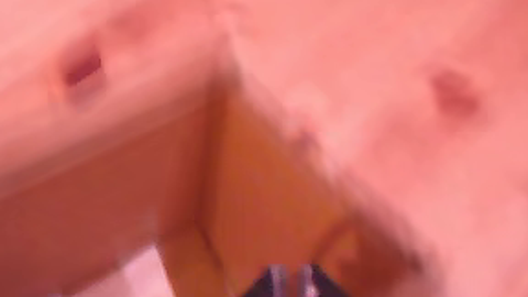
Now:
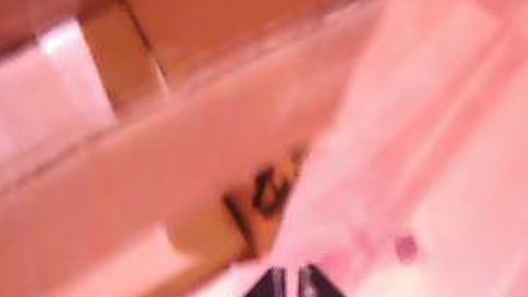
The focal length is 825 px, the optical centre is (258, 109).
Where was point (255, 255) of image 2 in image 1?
out of view
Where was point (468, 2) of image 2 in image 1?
[520, 198]
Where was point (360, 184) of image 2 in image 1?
out of view
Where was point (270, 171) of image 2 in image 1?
out of view
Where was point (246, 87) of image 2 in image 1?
out of view
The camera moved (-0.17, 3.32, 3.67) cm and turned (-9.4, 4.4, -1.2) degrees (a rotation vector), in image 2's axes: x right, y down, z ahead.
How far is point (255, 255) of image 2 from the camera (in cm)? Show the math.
In image 1: out of view, so can't triangulate
Depth ≈ 34.7 cm
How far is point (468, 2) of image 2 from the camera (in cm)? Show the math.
In image 1: (520, 198)
Lens distortion: small
Corrected for the turn = (520, 198) rotated by (9.4, -4.4, 1.2) degrees = (450, 66)
Shift in y = 66 - 2 = 64 px
Pixels from centre = 66 - 109 = -43 px
Depth = (focal length × move down - pixels from centre × move ahead) / shift = (825 × 3.32 - (-43) × 3.67) / 64 = (2739 - (-157.81)) / 64 = 2896.81 / 64 = 45.3 cm
